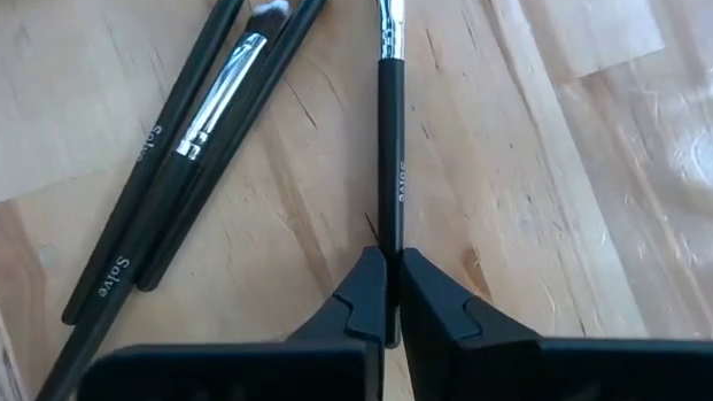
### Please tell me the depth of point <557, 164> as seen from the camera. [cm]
Close to 10.9 cm.

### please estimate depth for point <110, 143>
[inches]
Roughly 4.0 in.

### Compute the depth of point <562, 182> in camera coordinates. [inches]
Around 4.3 in.

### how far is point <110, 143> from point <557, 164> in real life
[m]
~0.126 m

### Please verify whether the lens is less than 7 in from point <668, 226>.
yes

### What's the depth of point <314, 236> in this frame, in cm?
Estimated at 10.3 cm.

